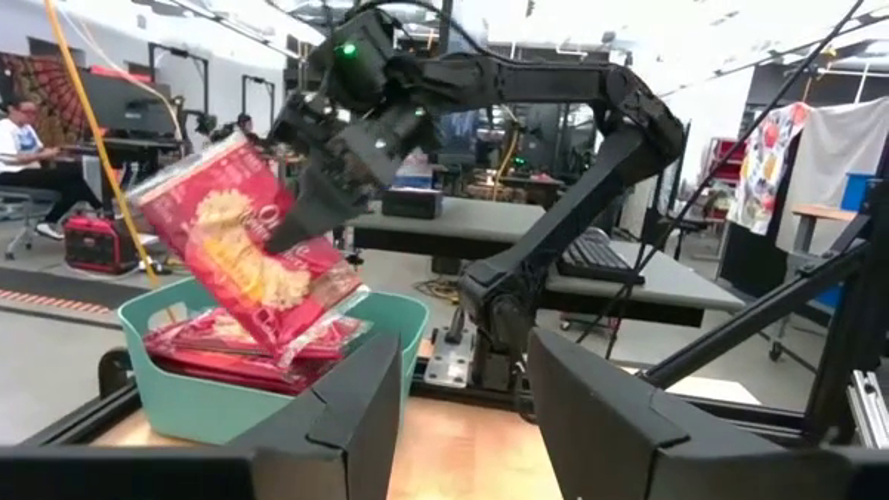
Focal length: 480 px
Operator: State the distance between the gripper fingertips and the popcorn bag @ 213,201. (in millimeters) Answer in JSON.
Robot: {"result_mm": 343}
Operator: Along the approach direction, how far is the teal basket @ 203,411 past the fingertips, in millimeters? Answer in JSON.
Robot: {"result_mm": 253}
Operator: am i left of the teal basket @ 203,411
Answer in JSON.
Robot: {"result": false}
